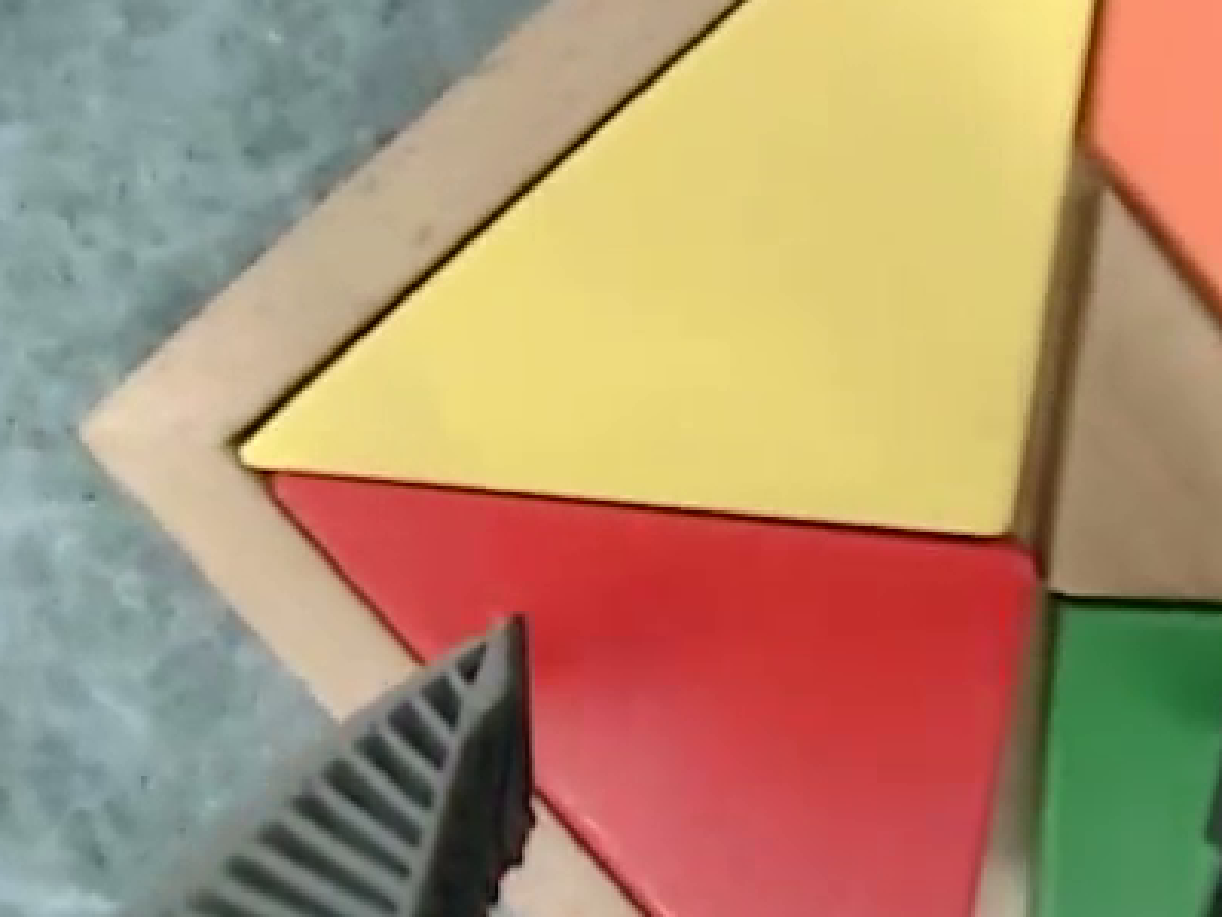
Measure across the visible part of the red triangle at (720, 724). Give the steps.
Real span ~ 4.1 cm
Endpoints: (587, 845), (928, 538)
Span in the image = sqrt((928 - 587)**2 + (845 - 538)**2) = 459 px
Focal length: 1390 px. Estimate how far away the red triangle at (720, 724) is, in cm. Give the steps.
Depth = focal length * real span / span in the image = 1390 * 4.1 / 459 = 12.4 cm
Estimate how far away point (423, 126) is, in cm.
10.4
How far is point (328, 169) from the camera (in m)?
0.112
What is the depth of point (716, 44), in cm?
10.0
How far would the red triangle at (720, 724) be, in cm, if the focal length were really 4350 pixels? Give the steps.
Depth = focal length * real span / span in the image = 4350 * 4.1 / 459 = 38.9 cm
